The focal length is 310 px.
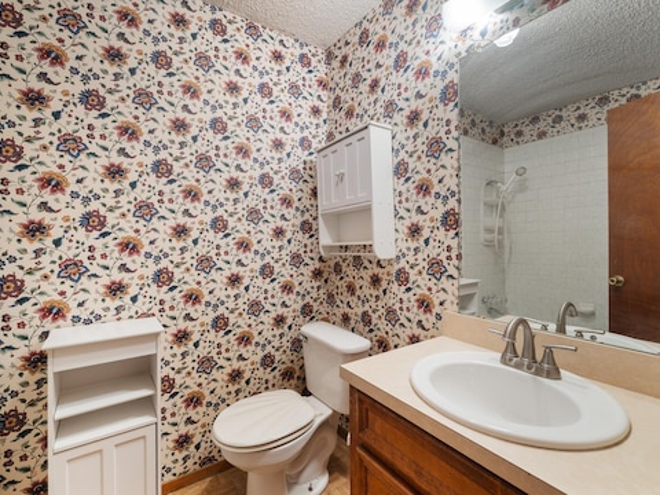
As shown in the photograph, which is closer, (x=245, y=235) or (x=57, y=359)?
(x=57, y=359)

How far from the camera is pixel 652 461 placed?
0.59 metres

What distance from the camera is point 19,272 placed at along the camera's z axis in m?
1.22

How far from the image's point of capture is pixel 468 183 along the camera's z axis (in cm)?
124

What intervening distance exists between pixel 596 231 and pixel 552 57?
58cm

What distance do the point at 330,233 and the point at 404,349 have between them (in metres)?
0.88

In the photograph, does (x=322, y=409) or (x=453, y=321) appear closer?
(x=453, y=321)

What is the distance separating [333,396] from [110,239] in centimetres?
127

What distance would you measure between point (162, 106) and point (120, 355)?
44.4 inches

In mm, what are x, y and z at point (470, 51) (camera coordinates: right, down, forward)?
(550, -767, 1213)

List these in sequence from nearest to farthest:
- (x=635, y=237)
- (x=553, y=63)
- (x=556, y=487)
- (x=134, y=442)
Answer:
1. (x=556, y=487)
2. (x=635, y=237)
3. (x=553, y=63)
4. (x=134, y=442)

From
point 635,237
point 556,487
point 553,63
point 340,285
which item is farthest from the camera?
point 340,285

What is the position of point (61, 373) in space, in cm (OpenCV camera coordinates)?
(-110, 52, 127)

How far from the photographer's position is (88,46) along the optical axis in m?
1.34

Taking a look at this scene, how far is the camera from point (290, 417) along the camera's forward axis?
1359 millimetres

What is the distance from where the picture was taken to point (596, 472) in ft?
1.85

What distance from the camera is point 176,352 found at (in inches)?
59.7

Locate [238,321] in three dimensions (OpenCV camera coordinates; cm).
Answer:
(-50, 40, 170)

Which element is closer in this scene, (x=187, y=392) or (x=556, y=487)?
(x=556, y=487)

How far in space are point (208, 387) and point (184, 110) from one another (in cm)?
140

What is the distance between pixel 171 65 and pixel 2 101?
0.66m

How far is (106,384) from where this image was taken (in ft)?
4.41

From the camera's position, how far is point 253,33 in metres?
1.72
